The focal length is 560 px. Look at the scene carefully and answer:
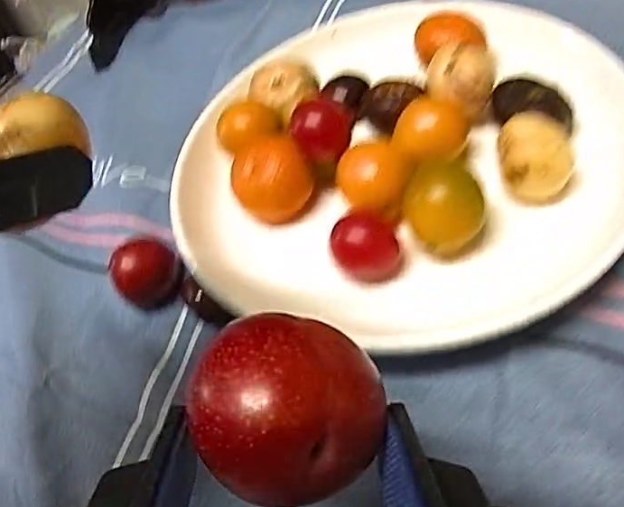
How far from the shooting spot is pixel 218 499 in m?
0.216

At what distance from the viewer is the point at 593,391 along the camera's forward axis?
0.192 metres

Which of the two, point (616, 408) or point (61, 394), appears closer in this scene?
point (616, 408)

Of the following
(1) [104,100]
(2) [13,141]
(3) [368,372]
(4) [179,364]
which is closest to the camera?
(3) [368,372]

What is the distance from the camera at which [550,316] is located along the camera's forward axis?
22.0cm

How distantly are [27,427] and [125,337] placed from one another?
0.077m

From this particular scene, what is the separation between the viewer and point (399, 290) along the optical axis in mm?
245

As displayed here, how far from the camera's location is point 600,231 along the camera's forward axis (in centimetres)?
21.7

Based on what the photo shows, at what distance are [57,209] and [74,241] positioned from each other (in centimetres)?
23.0

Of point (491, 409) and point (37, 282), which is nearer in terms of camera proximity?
point (491, 409)

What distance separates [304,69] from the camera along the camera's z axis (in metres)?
0.322

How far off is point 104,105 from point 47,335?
23.8 centimetres

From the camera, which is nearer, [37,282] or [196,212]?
[196,212]

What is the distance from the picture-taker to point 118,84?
46.7 centimetres

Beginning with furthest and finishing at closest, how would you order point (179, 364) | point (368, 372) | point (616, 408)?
point (179, 364) → point (616, 408) → point (368, 372)

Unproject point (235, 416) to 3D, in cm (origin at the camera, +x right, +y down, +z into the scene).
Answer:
(-1.4, 3.0, 9.9)

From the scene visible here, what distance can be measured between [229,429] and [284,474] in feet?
0.043

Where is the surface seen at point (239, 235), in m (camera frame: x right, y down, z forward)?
(-0.037, -0.009, 0.288)

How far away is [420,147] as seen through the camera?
0.880 ft

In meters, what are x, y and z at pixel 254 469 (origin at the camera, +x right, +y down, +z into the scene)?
(-0.011, 0.040, 0.098)

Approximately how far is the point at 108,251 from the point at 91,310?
4.1 cm

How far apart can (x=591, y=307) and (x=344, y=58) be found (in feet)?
0.747

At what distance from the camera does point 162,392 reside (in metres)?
0.259
